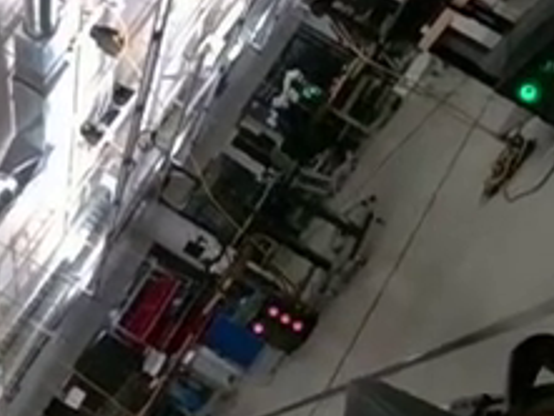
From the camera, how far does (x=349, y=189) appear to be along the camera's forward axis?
20.100 ft

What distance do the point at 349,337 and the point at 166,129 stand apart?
185.1 cm

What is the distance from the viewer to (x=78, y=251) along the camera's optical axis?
217.07 inches

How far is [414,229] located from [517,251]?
5.803 ft

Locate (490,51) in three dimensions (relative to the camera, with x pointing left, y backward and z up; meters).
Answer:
(-0.913, -4.057, 0.690)

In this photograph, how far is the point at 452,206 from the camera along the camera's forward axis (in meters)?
5.294

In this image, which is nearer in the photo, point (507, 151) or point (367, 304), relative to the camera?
point (507, 151)

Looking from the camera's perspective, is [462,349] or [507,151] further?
[507,151]

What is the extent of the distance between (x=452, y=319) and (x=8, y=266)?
2919 mm

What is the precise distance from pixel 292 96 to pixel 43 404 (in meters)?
2.742

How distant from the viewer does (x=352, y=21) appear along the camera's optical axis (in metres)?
4.342

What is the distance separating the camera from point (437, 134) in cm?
617.2

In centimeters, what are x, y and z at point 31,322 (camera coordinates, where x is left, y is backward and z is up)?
(167.3, -537.4, -77.7)

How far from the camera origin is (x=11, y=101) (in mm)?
5274

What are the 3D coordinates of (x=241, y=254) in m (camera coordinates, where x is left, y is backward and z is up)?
(0.263, -5.855, -0.330)

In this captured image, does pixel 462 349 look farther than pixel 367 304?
No

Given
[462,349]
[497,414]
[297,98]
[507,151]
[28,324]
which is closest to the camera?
[497,414]

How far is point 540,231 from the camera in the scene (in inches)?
151.25

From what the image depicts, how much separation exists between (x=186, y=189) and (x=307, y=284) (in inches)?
44.07

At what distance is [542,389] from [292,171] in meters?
5.245

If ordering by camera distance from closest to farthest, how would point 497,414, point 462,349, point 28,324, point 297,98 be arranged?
1. point 497,414
2. point 462,349
3. point 28,324
4. point 297,98

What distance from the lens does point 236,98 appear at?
586.6 centimetres

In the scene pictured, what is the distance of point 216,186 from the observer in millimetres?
5844
